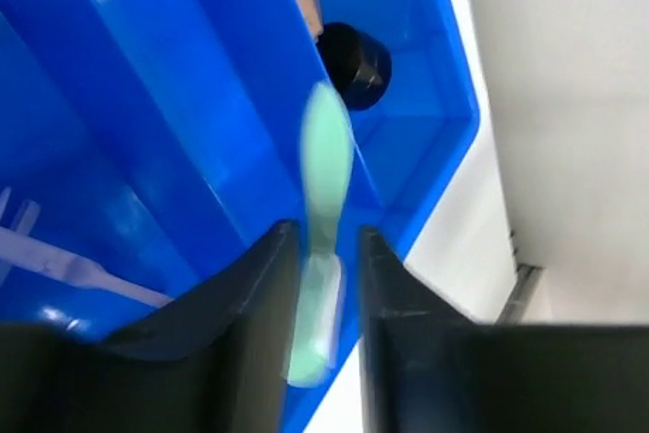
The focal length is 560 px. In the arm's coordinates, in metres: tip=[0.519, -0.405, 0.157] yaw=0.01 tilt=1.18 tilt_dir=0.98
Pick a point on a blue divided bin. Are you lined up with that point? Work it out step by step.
Blue divided bin: pixel (112, 64)
Going straight down, the gripper lands at: (80, 207)
Gap right in the picture ≈ -0.015 m (measured parallel to the ground, though from here the point appears right of the landing spot)
Gap up in the picture ≈ 0.051 m
Picture right, in the arm's axes = (cos(yaw), sin(yaw)) = (cos(0.01), sin(0.01)) = (1.000, 0.010)
Picture up, in the arm's axes = (-sin(yaw), cos(yaw)) = (-0.010, 1.000)
Move = gap right * picture right + gap up * picture up = -0.015 * (1.000, 0.010) + 0.051 * (-0.010, 1.000) = (-0.016, 0.051) m
Goal = tip + move = (0.519, -0.405) + (-0.016, 0.051) = (0.503, -0.354) m
Distance to move = sqrt((-0.016)^2 + 0.051^2) = 0.053 m
Lined up (within 0.02 m)? 0.053 >= 0.02, so no
